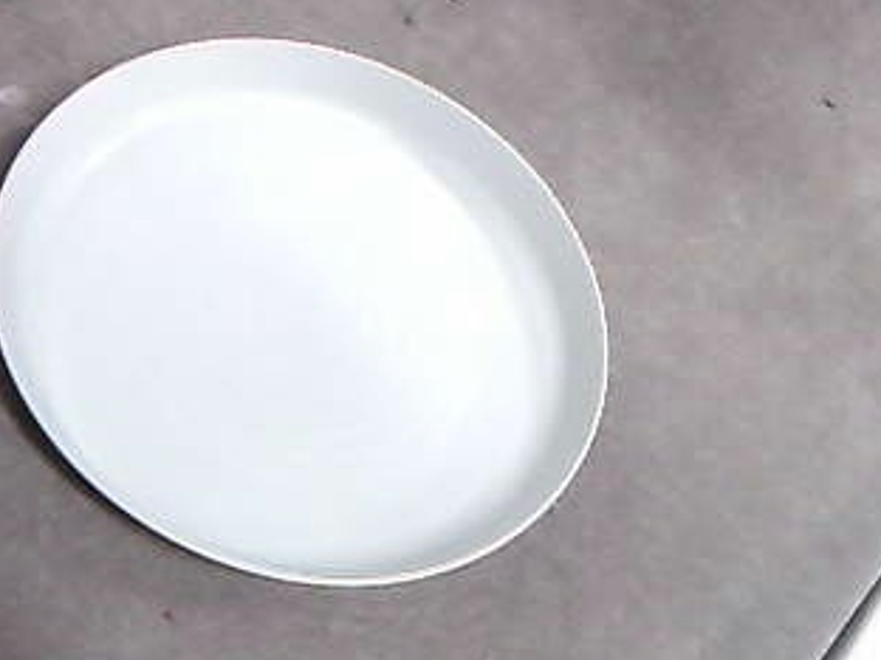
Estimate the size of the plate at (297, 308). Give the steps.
Real size ≈ 18.7 cm
Edge pixels: (11, 169), (582, 454)
Size in the image = √((582 - 11)² + (454 - 169)²) = 638 px
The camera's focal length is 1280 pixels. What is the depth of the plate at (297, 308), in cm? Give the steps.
Depth = focal length × real size / size in the image = 1280 × 18.7 / 638 = 37.5 cm
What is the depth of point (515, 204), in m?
0.434
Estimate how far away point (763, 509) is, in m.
0.427
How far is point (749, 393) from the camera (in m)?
0.447
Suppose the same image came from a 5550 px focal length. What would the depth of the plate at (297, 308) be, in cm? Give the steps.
Depth = focal length × real size / size in the image = 5550 × 18.7 / 638 = 162.7 cm
